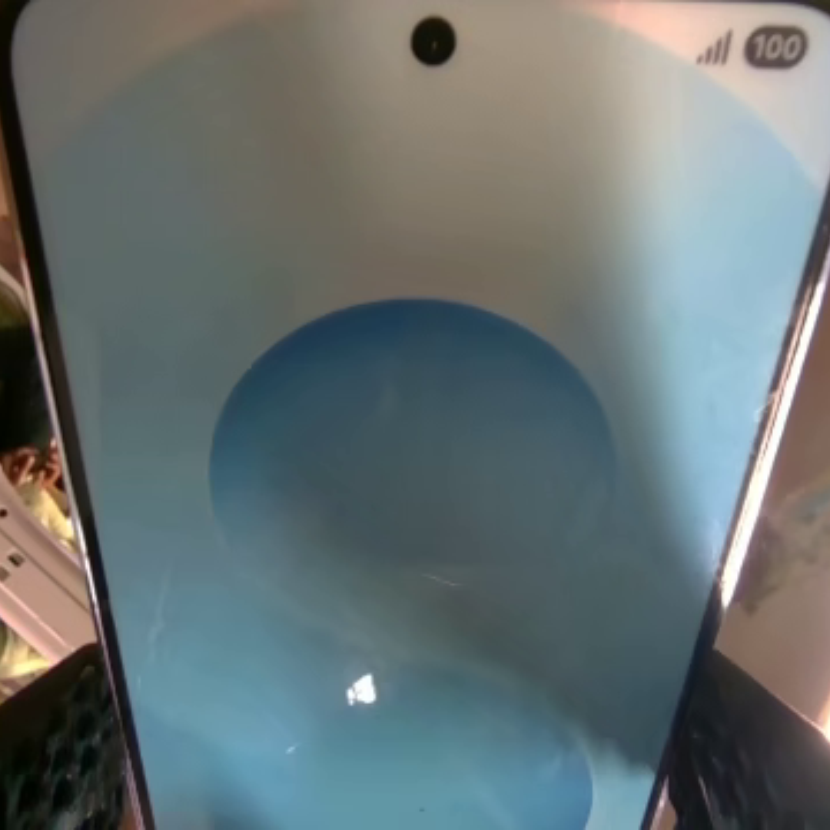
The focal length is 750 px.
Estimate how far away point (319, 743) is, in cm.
9.2
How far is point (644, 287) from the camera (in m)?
0.067
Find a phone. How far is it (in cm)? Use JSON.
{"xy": [427, 231], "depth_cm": 6.7}
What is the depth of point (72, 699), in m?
0.077
